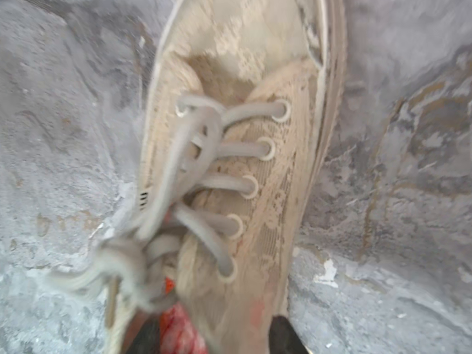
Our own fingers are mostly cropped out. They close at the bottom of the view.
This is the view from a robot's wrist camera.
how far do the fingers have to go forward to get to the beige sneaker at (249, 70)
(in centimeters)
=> Approximately 8.7 centimeters.
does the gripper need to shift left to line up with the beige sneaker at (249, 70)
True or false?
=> false
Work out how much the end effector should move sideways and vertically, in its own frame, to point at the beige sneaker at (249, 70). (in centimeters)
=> Right 1.4 centimeters; up 5.8 centimeters.
